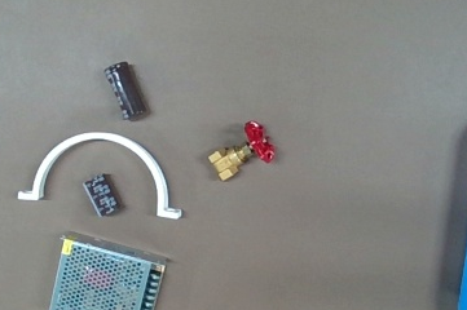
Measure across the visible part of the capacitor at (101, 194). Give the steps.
Actual span ~ 5.1 cm
Edge pixels: (93, 176), (111, 214)
Apparent span = sqrt((111 - 93)**2 + (214 - 176)**2) = 42 px
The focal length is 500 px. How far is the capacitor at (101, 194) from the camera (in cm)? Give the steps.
Depth = focal length * actual span / apparent span = 500 * 5.1 / 42 = 60.7 cm
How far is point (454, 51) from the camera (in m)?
0.576
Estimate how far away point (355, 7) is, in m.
0.572
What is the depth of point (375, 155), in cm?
60.4
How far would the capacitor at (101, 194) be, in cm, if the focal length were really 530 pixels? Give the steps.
Depth = focal length * actual span / apparent span = 530 * 5.1 / 42 = 64.4 cm
